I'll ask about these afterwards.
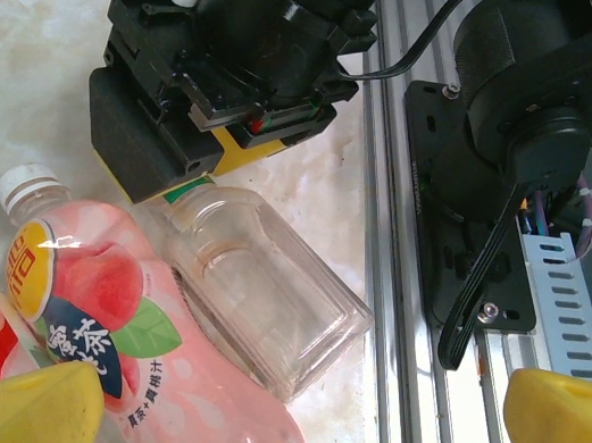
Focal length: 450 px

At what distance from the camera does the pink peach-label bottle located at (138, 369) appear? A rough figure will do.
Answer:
18 cm
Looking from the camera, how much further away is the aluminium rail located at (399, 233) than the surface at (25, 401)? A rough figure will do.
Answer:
23 cm
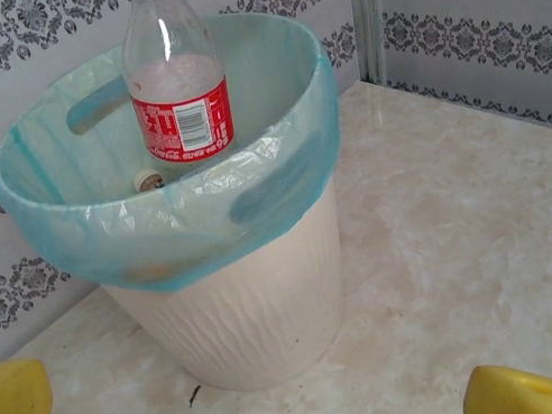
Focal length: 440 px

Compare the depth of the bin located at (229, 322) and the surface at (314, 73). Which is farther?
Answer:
The bin located at (229, 322)
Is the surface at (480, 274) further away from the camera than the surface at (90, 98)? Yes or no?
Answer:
Yes
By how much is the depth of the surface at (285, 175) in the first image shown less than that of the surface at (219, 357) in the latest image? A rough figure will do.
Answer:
9 cm
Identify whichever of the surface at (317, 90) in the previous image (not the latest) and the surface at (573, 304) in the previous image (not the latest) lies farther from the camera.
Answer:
The surface at (573, 304) in the previous image (not the latest)
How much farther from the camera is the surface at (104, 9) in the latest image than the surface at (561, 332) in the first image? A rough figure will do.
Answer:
23 cm
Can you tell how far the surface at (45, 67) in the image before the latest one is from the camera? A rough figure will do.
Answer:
32 cm
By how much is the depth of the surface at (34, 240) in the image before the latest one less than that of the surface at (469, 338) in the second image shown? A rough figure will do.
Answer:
26 cm
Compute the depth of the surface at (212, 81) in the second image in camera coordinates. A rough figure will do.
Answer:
30 cm
